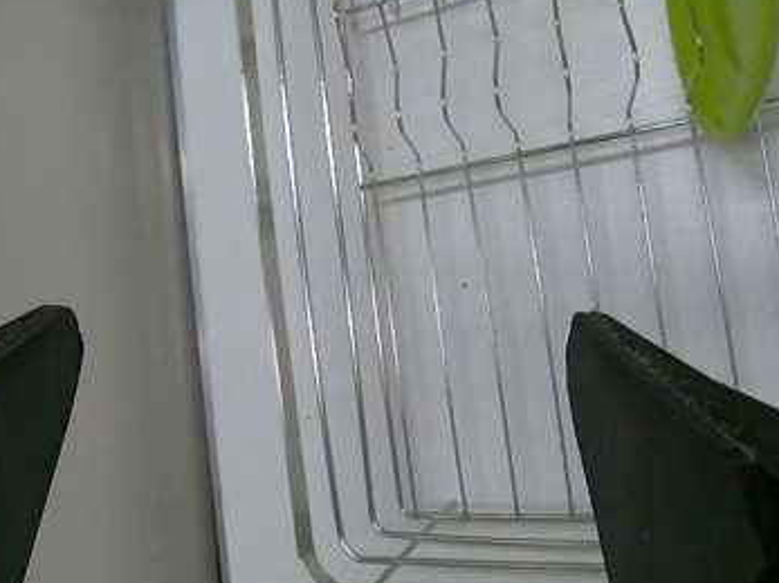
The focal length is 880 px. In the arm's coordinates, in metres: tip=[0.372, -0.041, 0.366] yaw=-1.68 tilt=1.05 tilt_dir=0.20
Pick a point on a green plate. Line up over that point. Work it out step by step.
Green plate: pixel (741, 30)
Spot straight below the gripper: (665, 314)
Gap right in the image ~ 0.050 m
Gap up in the image ~ 0.116 m
Image right, in the arm's axes = (cos(yaw), sin(yaw)) = (cos(-1.68), sin(-1.68)) = (-0.109, -0.994)
Image up, in the arm's axes = (-sin(yaw), cos(yaw)) = (0.994, -0.109)
Move = gap right * image right + gap up * image up = 0.050 * (-0.109, -0.994) + 0.116 * (0.994, -0.109) = (0.110, -0.062) m
New position = tip + move = (0.372, -0.041) + (0.110, -0.062) = (0.482, -0.103) m
Length of the move = sqrt(0.110**2 + (-0.062)**2) = 0.126 m
Already lined up (within 0.02 m)? 0.126 >= 0.02, so no
